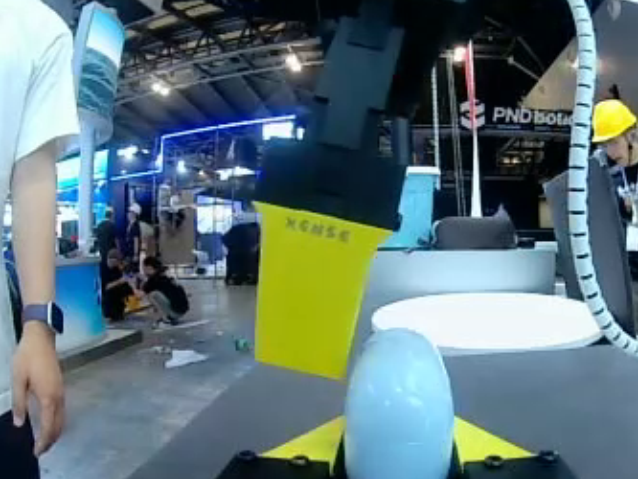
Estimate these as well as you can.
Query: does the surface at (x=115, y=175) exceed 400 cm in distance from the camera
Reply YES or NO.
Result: YES.
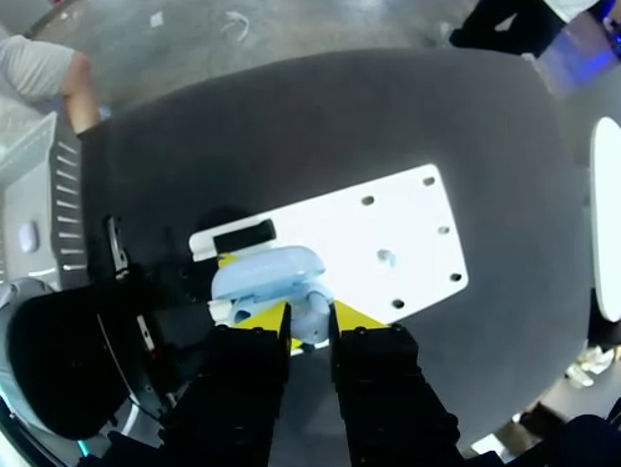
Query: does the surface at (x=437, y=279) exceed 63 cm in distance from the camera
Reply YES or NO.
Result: NO.
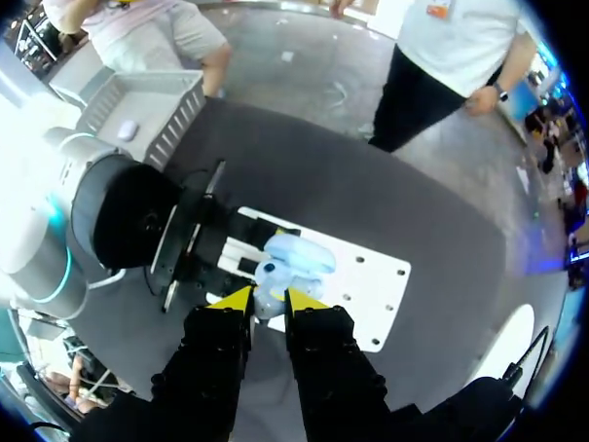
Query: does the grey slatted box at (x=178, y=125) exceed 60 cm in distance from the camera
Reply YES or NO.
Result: NO.
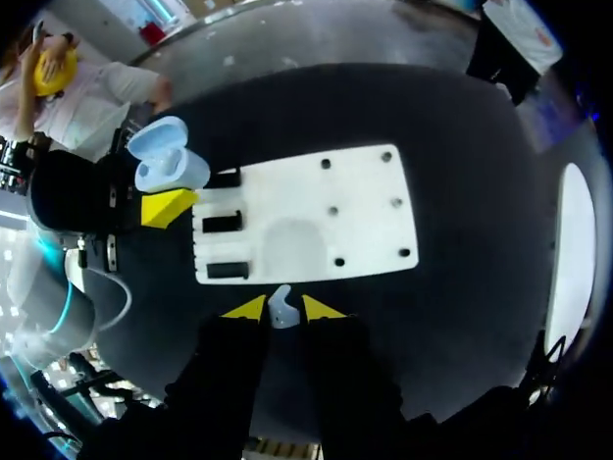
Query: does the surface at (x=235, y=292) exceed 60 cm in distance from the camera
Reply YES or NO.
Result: NO.
